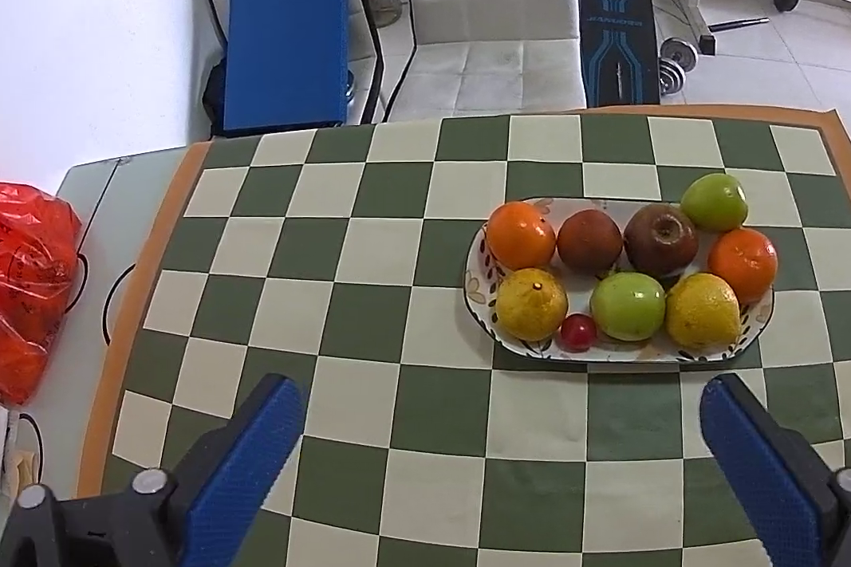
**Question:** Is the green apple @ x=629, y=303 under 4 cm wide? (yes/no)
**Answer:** No

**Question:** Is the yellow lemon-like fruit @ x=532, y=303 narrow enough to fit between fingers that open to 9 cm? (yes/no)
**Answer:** Yes

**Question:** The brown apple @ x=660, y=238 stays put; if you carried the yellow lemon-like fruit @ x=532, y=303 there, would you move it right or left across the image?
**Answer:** right

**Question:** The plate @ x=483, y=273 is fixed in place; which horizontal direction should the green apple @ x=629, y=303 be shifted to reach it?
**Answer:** left

